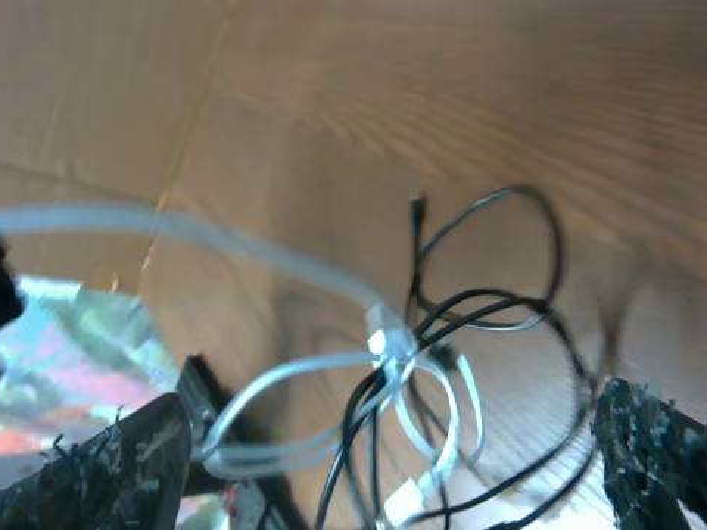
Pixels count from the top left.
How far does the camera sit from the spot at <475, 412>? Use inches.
14.7 in
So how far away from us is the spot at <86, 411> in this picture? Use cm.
110.4 cm
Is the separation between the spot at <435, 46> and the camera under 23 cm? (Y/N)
N
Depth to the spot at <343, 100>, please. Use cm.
58.2 cm
